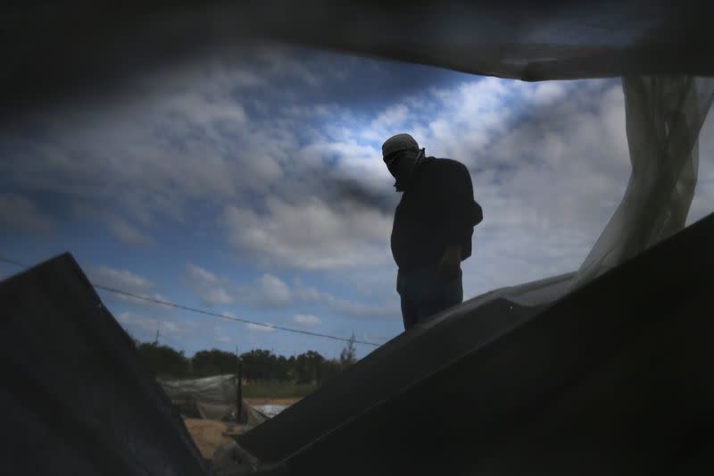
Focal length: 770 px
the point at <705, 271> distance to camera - 99.7 inches.
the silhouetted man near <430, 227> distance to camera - 177.8 inches.
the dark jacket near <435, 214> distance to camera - 177.7 inches.
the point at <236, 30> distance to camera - 101.8 inches.
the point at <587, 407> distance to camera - 100.7 inches.
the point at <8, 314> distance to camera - 106.6 inches.
